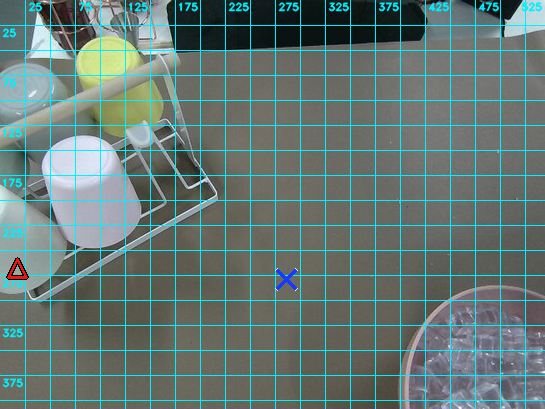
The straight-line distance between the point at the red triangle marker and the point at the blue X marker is 26.0 cm.
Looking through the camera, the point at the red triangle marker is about 32.5 cm away.
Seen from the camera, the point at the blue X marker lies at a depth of 45.0 cm.
